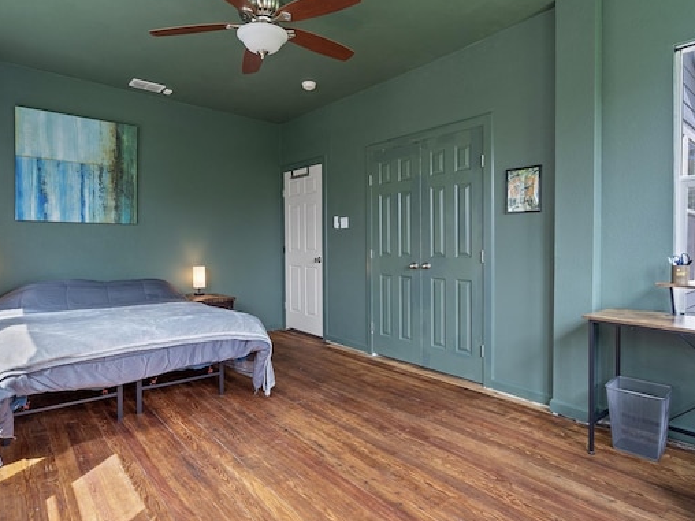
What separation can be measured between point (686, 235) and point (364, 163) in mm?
2800

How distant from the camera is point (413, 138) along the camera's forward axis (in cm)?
410

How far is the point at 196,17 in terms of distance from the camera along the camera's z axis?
308 centimetres

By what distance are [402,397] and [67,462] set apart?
2.23 metres

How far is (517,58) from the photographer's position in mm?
3356

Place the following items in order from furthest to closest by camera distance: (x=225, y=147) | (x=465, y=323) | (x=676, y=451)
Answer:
1. (x=225, y=147)
2. (x=465, y=323)
3. (x=676, y=451)

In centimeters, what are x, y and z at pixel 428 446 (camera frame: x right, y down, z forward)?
(47, 108, 256)

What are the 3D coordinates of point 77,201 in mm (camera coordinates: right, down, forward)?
(-2724, -591, 4241)

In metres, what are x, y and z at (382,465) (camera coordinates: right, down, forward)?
(0.18, 1.09, 2.33)

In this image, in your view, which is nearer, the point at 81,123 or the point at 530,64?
the point at 530,64

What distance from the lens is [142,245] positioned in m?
4.69

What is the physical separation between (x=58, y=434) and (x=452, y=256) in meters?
3.14

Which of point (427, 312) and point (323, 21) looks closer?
point (323, 21)

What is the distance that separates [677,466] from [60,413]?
3.72 meters

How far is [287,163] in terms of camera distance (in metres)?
5.74

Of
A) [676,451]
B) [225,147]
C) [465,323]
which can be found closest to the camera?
[676,451]

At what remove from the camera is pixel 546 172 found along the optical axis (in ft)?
10.6

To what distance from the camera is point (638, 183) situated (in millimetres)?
2778

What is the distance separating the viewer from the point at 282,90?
459 centimetres

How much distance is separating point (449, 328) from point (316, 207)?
2.29 m

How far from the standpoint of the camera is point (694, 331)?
217 cm

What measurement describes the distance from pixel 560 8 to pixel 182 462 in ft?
12.0

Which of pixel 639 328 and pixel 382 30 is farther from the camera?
pixel 382 30
